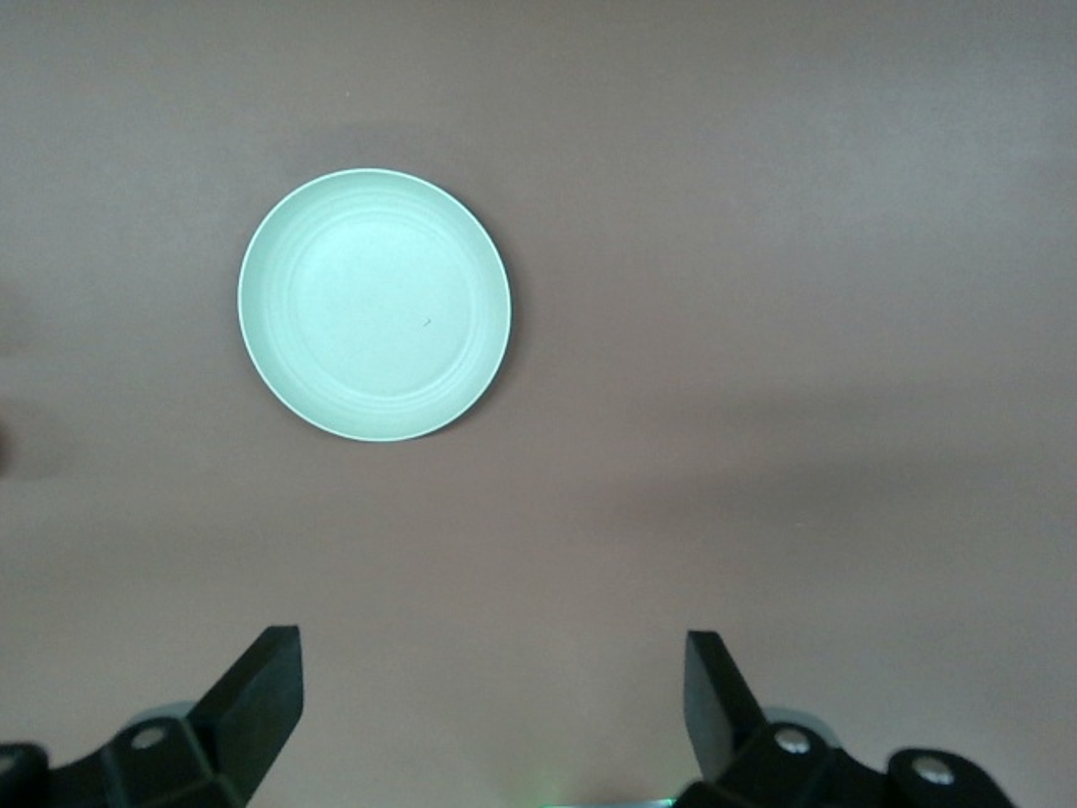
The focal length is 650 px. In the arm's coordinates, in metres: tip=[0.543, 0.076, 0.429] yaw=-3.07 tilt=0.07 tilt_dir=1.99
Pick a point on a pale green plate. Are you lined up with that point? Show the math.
Pale green plate: pixel (376, 307)
Where the gripper would land: (515, 388)
Error right in the image: about -0.119 m
Error up in the image: about 0.075 m
Image right, in the arm's axes = (cos(yaw), sin(yaw)) = (cos(-3.07), sin(-3.07)) = (-0.997, -0.072)
Image up, in the arm's axes = (-sin(yaw), cos(yaw)) = (0.072, -0.997)
Move = error right * image right + error up * image up = -0.119 * (-0.997, -0.072) + 0.075 * (0.072, -0.997) = (0.124, -0.066) m
Target = tip + move = (0.543, 0.076) + (0.124, -0.066) = (0.667, 0.010) m
Distance to move = sqrt(0.124^2 + (-0.066)^2) = 0.140 m
Lined up (within 0.02 m)? 0.140 >= 0.02, so no
